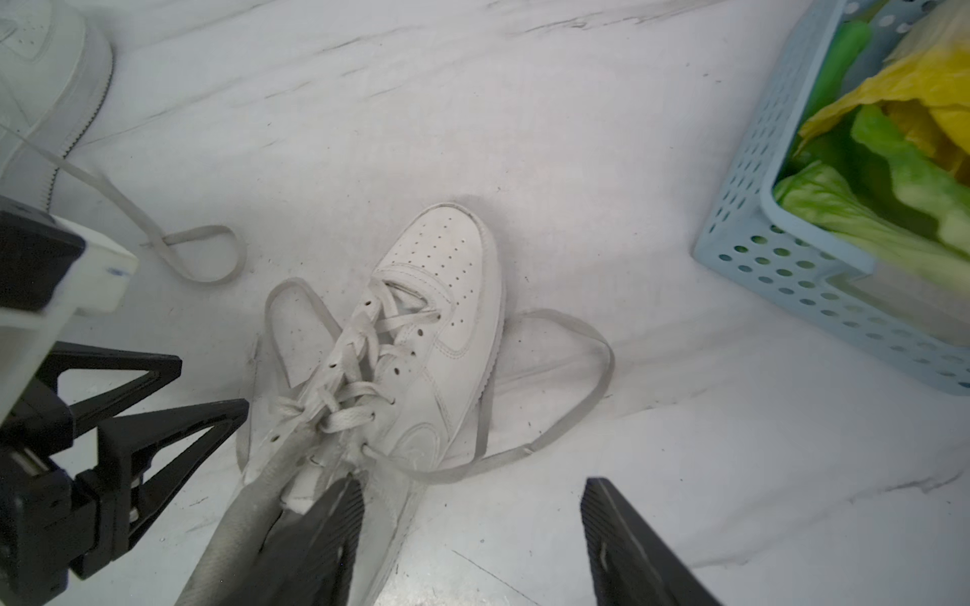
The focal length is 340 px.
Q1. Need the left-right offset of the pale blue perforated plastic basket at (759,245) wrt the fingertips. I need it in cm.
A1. 18.6 cm right

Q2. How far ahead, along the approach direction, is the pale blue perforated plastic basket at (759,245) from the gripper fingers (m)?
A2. 0.151 m

